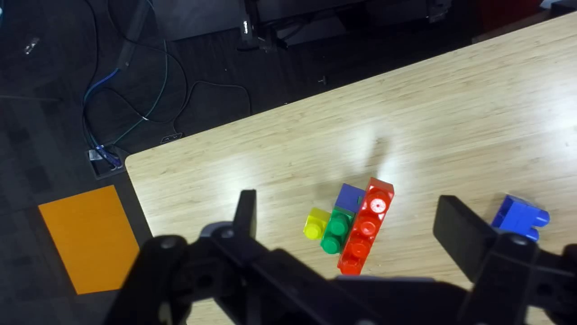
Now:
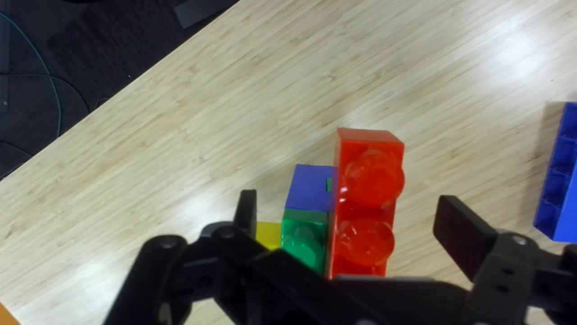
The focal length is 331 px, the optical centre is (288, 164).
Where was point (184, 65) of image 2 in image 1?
[298, 111]
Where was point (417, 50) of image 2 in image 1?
[429, 141]
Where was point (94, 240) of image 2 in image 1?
[212, 190]
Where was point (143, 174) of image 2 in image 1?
[254, 162]
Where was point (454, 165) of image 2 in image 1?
[435, 211]
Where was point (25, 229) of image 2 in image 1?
[175, 172]
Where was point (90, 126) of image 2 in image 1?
[234, 127]
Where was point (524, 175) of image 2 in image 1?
hidden
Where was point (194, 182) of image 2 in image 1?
[281, 175]
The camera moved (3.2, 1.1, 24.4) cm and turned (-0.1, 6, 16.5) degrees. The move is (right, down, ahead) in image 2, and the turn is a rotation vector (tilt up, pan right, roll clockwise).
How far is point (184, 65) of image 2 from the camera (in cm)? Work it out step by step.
Match in image 1: (298, 111)
Lens distortion: small
Corrected for the turn = (298, 111) rotated by (0.1, -6, -16.5) degrees = (248, 114)
Parallax in x = 248 - 184 = 64 px
Pixels from centre = 248 - 288 = -40 px
Depth = (focal length × move right - pixels from centre × move ahead) / parallax = (331 × 3.2 - (-40) × 24.4) / 64 = (1059.2 - (-976)) / 64 = 2035.2 / 64 = 31.8 cm
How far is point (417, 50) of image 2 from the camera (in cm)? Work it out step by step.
Match in image 1: (429, 141)
Lens distortion: small
Corrected for the turn = (429, 141) rotated by (0.1, -6, -16.5) degrees = (378, 108)
Parallax in y = 108 - 50 = 58 px
Pixels from centre = 108 - 164 = -56 px
Depth = (focal length × move down - pixels from centre × move ahead) / parallax = (331 × 1.1 - (-56) × 24.4) / 58 = (364.1 - (-1366.4)) / 58 = 1730.5 / 58 = 29.8 cm
